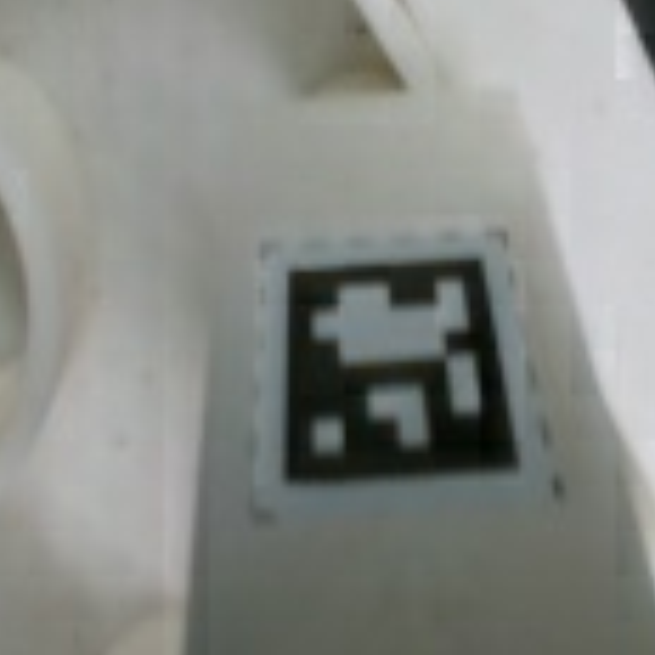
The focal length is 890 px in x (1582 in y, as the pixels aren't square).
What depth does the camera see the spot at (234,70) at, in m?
0.131 meters
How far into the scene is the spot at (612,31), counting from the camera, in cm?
11.3 centimeters
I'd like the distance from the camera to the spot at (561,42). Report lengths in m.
0.112 meters
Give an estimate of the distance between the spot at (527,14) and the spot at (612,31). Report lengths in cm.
1.1 centimeters
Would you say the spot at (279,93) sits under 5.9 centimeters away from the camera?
no
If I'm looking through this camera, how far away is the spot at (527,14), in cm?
11.2 centimeters
